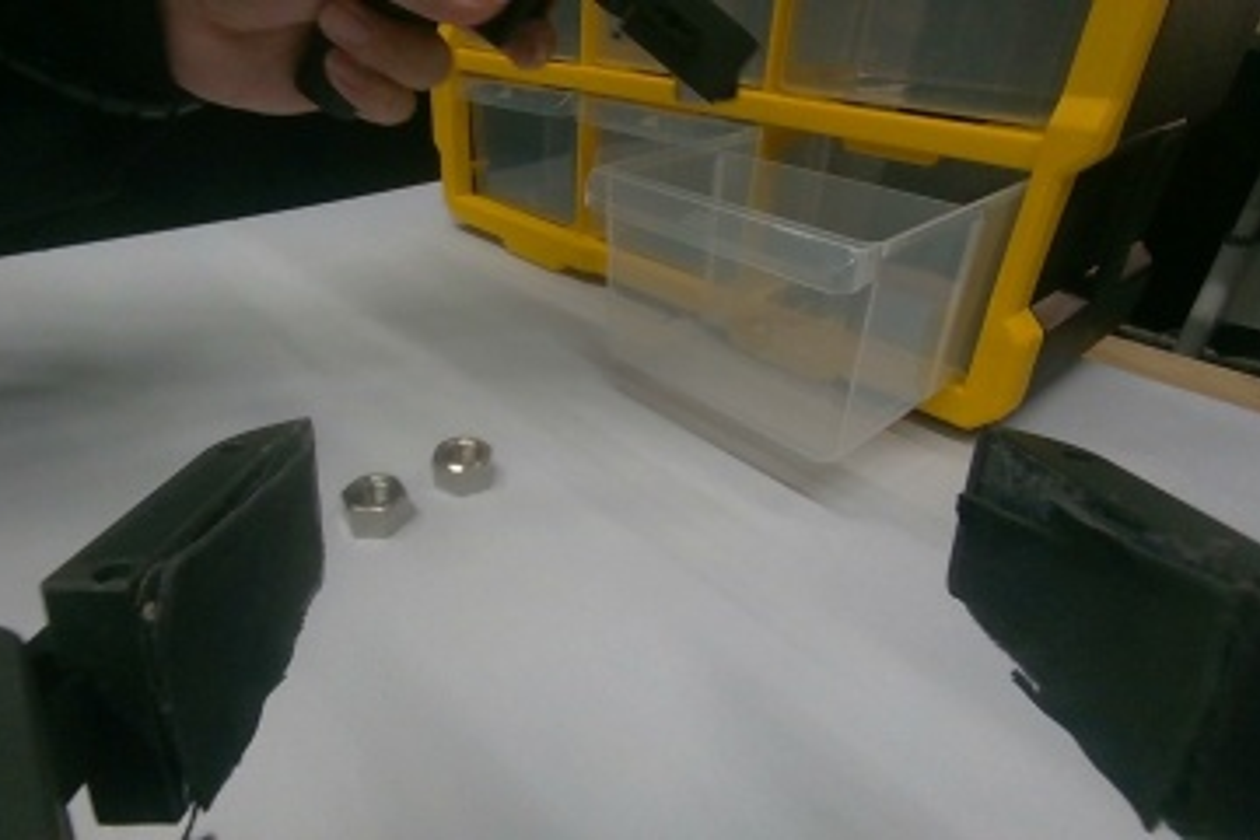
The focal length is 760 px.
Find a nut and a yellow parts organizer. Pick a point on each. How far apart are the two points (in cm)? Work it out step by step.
Nut: at (376, 502), depth ≈ 26.6 cm
Yellow parts organizer: at (1020, 120), depth ≈ 27.0 cm
Offset in the image plane ≈ 26.6 cm
Depth offset = 27.0 − 26.6 = 0.4 cm
Distance = √(offset in the image plane² + depth offset²) = √(26.6² + 0.4²) = 26.6 cm
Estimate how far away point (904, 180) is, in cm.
30.8
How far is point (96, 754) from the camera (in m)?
0.063
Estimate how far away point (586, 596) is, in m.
0.236
